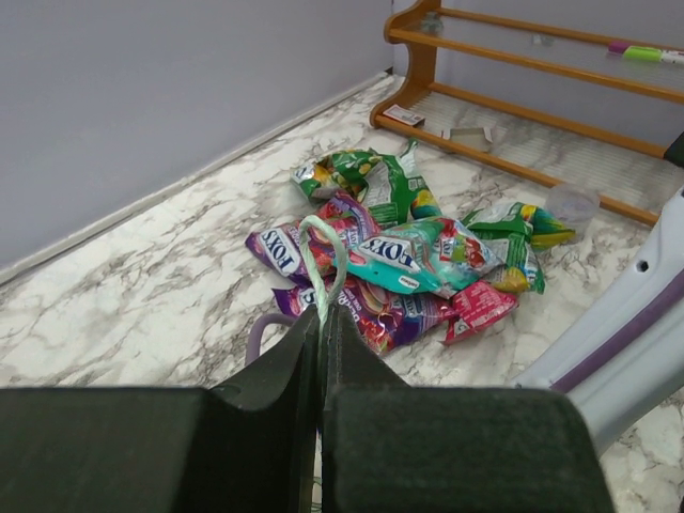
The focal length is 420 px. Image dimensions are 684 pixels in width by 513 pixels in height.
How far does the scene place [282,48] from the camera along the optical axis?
0.729m

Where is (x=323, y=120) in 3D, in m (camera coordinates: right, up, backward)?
(-0.043, 0.272, -0.801)

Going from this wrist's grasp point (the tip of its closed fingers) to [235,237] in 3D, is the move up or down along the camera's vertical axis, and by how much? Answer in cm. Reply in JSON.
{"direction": "up", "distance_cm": 5.2}

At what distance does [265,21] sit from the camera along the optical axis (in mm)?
681

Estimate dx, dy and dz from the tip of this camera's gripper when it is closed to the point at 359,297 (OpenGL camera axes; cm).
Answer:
(2.2, -2.0, -30.3)

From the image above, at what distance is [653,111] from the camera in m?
0.616

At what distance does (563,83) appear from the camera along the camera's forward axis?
0.678 meters

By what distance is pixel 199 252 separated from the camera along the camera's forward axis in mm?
565

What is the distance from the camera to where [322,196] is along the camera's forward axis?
57.4 cm

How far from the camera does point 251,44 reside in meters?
0.682

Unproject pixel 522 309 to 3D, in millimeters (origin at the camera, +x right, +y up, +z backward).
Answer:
(198, -53, -468)

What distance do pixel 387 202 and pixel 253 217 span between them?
203mm

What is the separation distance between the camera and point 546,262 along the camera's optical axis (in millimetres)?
513

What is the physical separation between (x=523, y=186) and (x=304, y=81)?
45.3 cm

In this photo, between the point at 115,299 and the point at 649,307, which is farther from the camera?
the point at 115,299

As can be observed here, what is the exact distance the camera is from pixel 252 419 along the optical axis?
0.043m

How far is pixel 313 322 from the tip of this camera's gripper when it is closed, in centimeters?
2.7

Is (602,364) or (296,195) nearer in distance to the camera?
(602,364)

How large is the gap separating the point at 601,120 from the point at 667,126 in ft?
0.295

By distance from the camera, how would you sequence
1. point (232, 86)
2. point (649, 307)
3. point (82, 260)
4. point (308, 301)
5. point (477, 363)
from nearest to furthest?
point (649, 307)
point (477, 363)
point (308, 301)
point (82, 260)
point (232, 86)

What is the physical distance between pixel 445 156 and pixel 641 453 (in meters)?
0.482

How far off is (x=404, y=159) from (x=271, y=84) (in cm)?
35.0

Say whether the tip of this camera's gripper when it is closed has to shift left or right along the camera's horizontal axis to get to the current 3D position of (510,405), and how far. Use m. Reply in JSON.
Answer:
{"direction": "right", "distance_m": 0.020}

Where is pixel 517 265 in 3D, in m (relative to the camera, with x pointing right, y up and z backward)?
(0.181, -0.004, -0.439)

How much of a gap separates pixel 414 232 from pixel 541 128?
0.431 metres

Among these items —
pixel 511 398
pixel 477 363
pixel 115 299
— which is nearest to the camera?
pixel 511 398

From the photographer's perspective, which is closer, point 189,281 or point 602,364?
point 602,364
